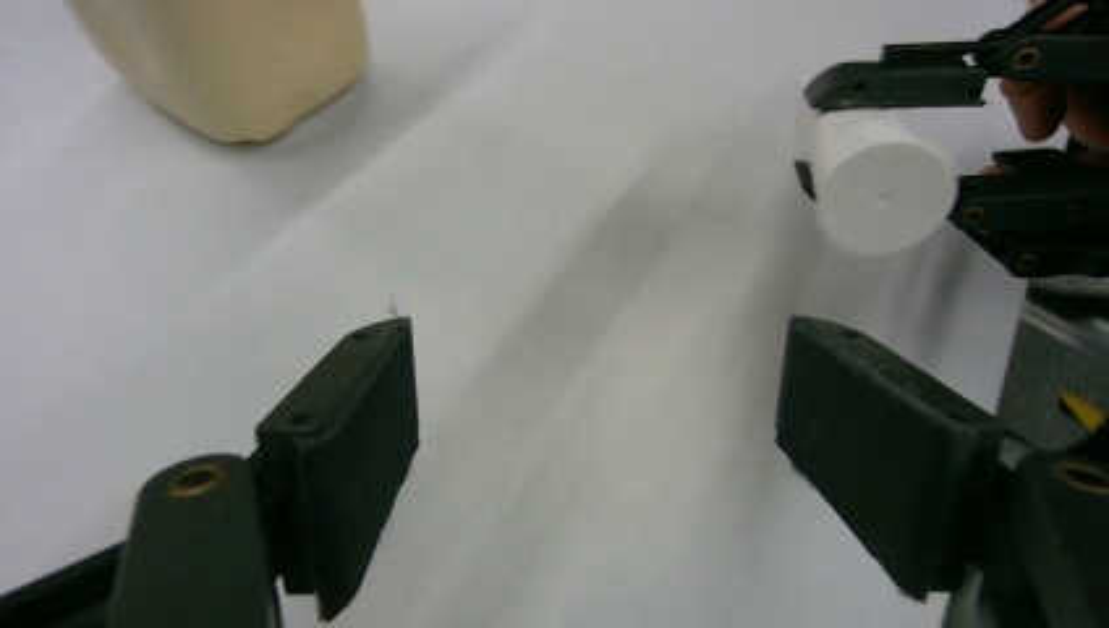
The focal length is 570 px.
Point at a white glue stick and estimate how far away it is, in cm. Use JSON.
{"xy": [882, 176], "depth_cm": 14.5}
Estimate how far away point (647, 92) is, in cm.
28.5
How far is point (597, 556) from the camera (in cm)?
17.2
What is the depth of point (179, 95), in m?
0.207
